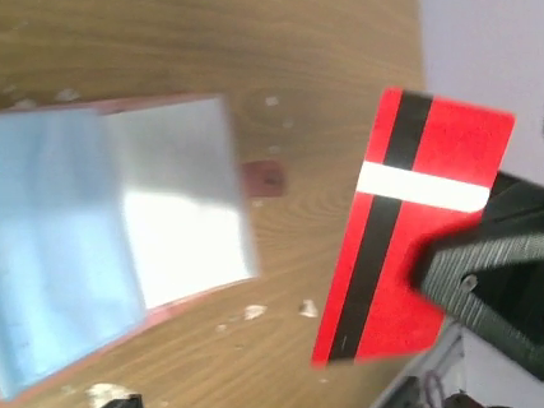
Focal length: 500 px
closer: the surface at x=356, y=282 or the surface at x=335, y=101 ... surface at x=356, y=282
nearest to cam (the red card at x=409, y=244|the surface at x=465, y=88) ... red card at x=409, y=244
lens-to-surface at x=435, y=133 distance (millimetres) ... 140
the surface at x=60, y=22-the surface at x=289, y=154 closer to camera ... surface at x=60, y=22
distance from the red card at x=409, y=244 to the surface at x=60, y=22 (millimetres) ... 168
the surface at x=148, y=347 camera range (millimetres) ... 237
